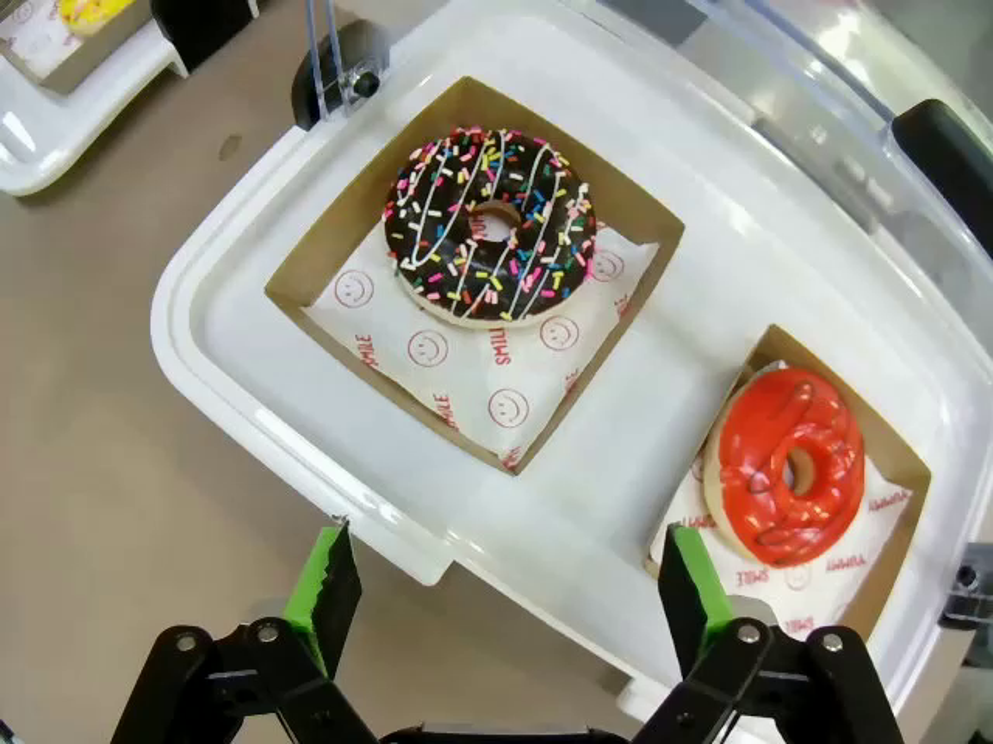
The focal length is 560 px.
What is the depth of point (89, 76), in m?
0.242
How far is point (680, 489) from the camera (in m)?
0.242
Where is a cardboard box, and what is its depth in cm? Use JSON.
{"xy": [470, 104], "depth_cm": 24.7}
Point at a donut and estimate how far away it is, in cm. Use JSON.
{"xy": [477, 282], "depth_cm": 21.8}
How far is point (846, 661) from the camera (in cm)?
7.8
